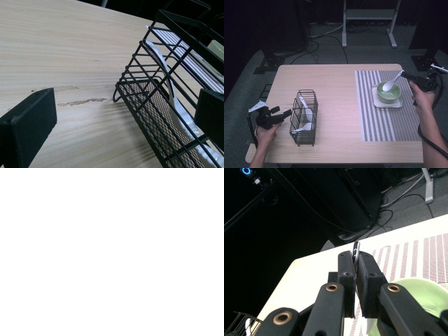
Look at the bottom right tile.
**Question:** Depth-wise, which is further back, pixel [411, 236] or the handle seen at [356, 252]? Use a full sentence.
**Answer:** In terms of distance to the camera, between pixel [411, 236] and the handle seen at [356, 252] the larger belongs to pixel [411, 236].

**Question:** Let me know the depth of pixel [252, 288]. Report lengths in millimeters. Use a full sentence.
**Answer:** From the viewpoint of this photo, pixel [252, 288] is 1209 mm away.

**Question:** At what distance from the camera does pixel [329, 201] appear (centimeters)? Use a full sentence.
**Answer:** Pixel [329, 201] has a depth from the camera of 157.0 cm.

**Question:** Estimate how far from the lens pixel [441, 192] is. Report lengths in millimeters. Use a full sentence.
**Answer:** The depth of pixel [441, 192] is 1515 mm.

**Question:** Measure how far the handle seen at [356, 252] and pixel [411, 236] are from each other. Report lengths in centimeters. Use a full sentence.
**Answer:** A straight line from the handle seen at [356, 252] to pixel [411, 236] would be 32.2 cm long.

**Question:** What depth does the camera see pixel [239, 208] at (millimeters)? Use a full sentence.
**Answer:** Seen from the camera, pixel [239, 208] lies at a depth of 1202 mm.

